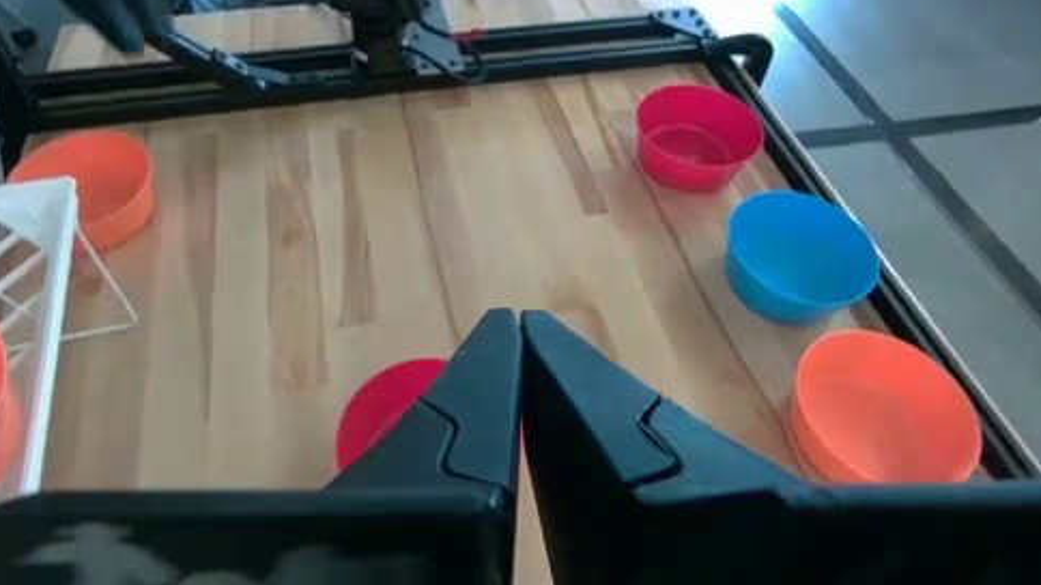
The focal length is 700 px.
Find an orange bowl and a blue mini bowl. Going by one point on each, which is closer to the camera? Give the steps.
Orange bowl: pixel (885, 418), depth: about 50.5 cm
Blue mini bowl: pixel (803, 252), depth: about 60.1 cm
Compare the depths: 50.5 < 60.1
Closer to the camera: orange bowl
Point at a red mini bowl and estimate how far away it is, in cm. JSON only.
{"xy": [697, 125], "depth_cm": 70.8}
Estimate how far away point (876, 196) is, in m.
1.933
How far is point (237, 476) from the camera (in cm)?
47.6
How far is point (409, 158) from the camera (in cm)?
68.7
